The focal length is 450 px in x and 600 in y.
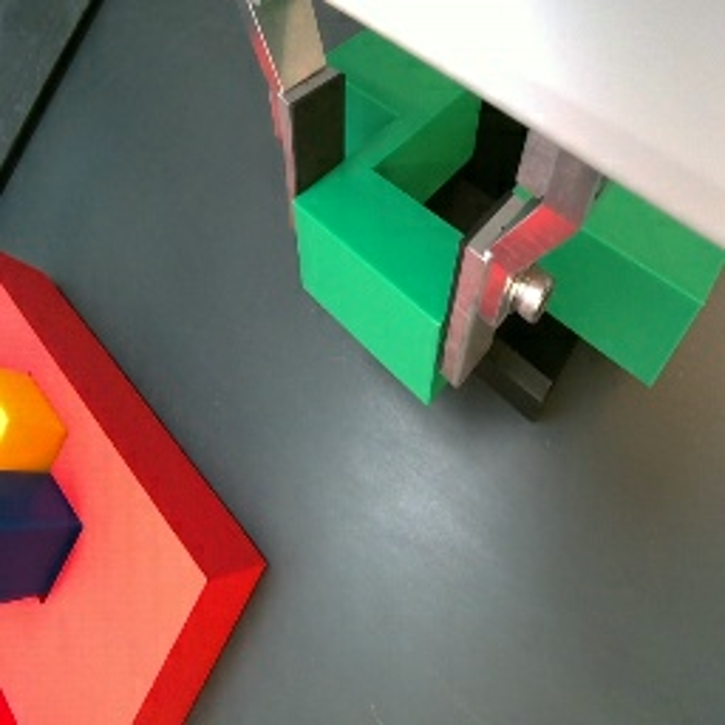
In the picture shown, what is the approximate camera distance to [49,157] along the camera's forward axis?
0.34m

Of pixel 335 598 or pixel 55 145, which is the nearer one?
pixel 335 598

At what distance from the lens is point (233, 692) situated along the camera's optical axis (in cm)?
22.4

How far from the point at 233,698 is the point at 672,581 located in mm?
204

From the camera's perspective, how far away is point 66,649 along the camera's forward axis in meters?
0.20

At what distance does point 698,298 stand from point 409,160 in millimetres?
111

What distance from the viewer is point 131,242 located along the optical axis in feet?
0.97

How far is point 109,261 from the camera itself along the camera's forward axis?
0.30 metres

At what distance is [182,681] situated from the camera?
204mm

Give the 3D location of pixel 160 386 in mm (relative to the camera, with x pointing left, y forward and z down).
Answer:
(118, 269, 10)

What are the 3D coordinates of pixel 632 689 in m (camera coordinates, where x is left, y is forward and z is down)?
(-0.110, 0.173, 0.096)

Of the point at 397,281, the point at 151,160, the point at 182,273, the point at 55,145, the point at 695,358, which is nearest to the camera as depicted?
the point at 397,281

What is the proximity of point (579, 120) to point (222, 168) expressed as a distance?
25.5 centimetres

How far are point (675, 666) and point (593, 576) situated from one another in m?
0.04

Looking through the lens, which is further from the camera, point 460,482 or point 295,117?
point 460,482

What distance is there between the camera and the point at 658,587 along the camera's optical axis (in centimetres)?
17.6

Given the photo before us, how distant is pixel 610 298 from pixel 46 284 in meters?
0.33

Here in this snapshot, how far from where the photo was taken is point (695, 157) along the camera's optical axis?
55mm

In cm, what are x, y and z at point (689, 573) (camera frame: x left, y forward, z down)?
(-13.2, 17.3, 6.1)

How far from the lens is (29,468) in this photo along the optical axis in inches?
8.12

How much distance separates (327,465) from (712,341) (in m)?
0.17

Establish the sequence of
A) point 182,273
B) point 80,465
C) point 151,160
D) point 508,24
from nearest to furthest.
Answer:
point 508,24 → point 80,465 → point 182,273 → point 151,160
